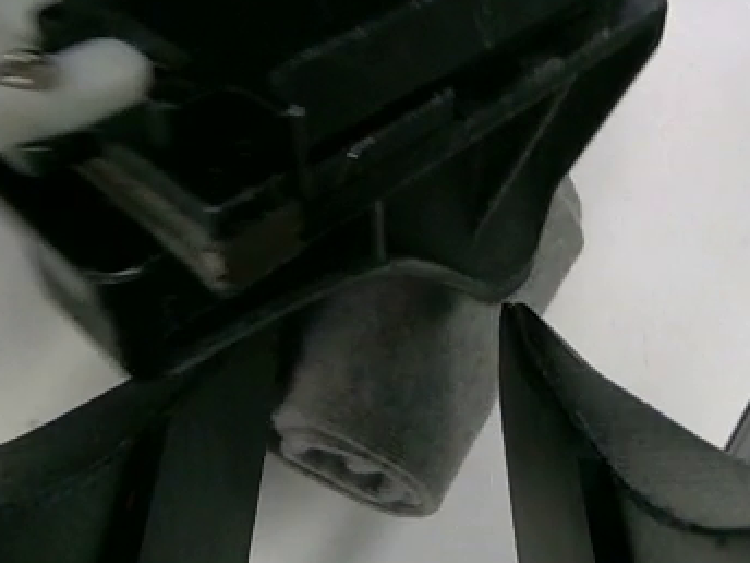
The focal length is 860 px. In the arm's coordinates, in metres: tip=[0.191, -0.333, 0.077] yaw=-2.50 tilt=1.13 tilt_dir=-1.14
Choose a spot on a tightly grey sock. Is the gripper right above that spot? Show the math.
Tightly grey sock: at (382, 417)
Going straight down, the gripper lands at: (292, 338)
Gap right in the image ~ 0.010 m
Gap up in the image ~ -0.017 m
Image right, in the arm's axes = (cos(yaw), sin(yaw)) = (cos(-2.50), sin(-2.50)) = (-0.801, -0.598)
Image up, in the arm's axes = (-sin(yaw), cos(yaw)) = (0.598, -0.801)
Move = gap right * image right + gap up * image up = 0.010 * (-0.801, -0.598) + (-0.017) * (0.598, -0.801) = (-0.018, 0.008) m
New position = tip + move = (0.191, -0.333) + (-0.018, 0.008) = (0.173, -0.325) m
Length of the move = sqrt((-0.018)**2 + 0.008**2) = 0.01970 m
Lined up (within 0.02 m)? 0.01970 < 0.02, so yes
